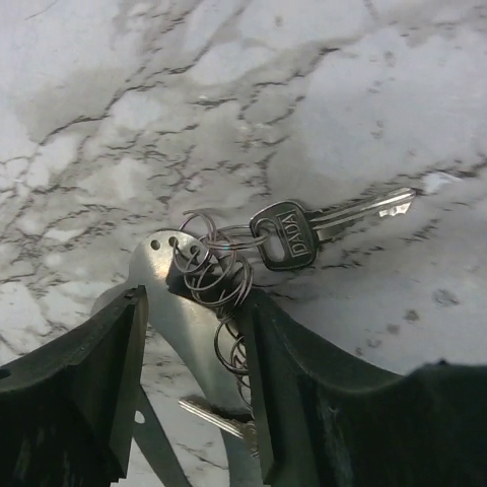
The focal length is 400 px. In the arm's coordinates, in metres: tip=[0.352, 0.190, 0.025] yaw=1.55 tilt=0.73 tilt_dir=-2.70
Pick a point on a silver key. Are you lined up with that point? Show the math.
Silver key: at (301, 228)
Where the gripper would land if it went straight down: (203, 290)
Gap right in the image ≈ 0.037 m
Gap up in the image ≈ 0.027 m
Image right, in the arm's axes = (cos(yaw), sin(yaw)) = (cos(1.55), sin(1.55)) = (0.021, 1.000)
Image up, in the arm's axes = (-sin(yaw), cos(yaw)) = (-1.000, 0.021)
Move = gap right × image right + gap up × image up = 0.037 × (0.021, 1.000) + 0.027 × (-1.000, 0.021) = (-0.026, 0.038) m
Goal = tip + move = (0.352, 0.190) + (-0.026, 0.038) = (0.326, 0.228) m
Distance to move = √((-0.026)² + 0.038²) = 0.046 m
Lined up (within 0.02 m)? 0.046 ≥ 0.02, so no
